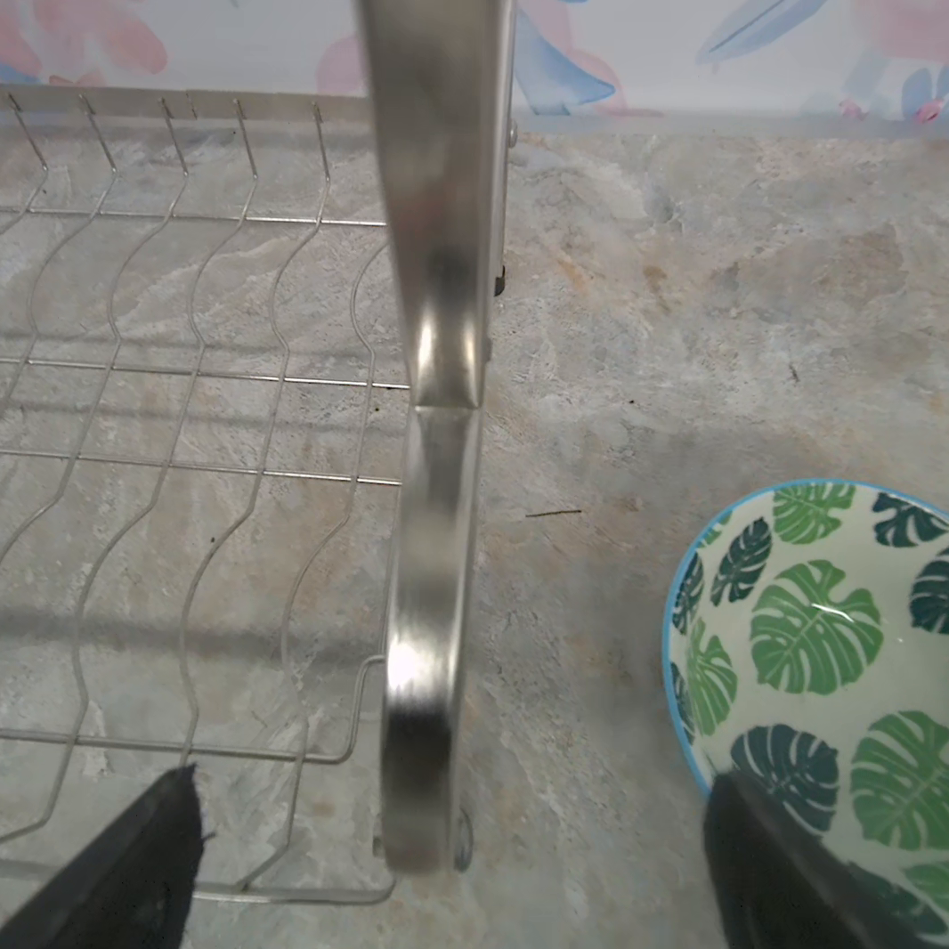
Input: To slide the dish rack at (64, 483) to the nearest side edge of the photo, which way should it move, left or right?
Output: Left.
Input: Suppose the image were accidentally flipped top-to-bottom. On which side of centre would the dish rack at (64, 483) then be, left or right?
Output: Left.
